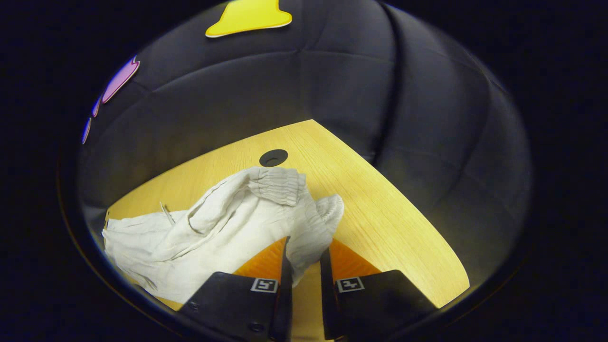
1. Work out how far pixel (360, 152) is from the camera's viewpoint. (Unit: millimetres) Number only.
463
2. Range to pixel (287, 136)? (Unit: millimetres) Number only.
335
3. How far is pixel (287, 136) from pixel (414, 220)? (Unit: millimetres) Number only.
304
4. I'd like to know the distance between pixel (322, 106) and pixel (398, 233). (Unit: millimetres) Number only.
357
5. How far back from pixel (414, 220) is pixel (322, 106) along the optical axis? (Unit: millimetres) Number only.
220
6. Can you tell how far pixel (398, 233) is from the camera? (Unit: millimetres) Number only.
131
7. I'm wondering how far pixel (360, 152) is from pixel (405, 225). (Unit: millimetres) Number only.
365
